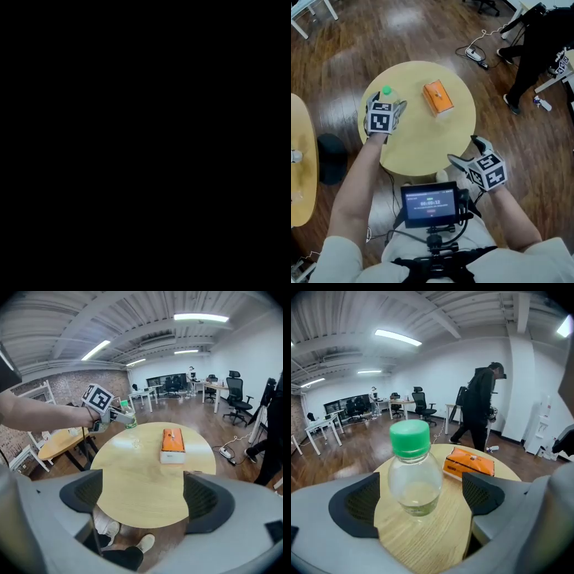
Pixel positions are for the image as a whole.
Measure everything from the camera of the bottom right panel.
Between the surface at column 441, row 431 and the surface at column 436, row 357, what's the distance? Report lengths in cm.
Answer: 261 centimeters
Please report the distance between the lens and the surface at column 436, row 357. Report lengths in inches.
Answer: 93 inches
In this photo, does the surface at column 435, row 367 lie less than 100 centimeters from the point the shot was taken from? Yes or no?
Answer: no
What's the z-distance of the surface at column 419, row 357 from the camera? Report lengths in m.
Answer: 2.70 meters
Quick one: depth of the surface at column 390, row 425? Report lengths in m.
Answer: 2.71 meters
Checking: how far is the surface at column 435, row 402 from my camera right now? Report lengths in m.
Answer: 3.16 meters
